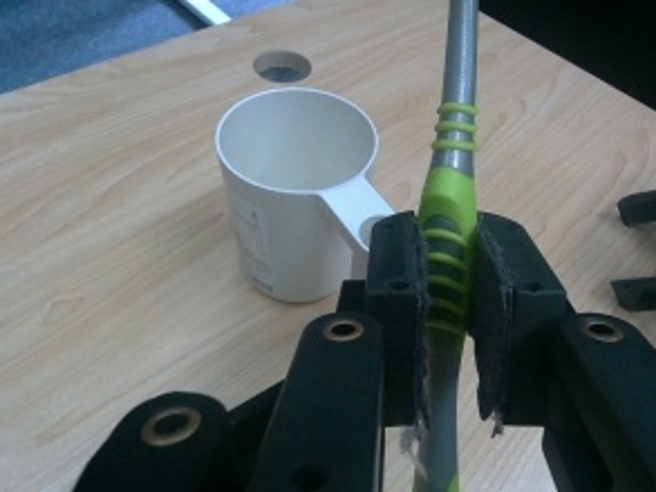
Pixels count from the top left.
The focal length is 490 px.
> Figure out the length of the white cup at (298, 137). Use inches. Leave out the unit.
4.5
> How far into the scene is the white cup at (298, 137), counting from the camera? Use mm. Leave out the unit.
265
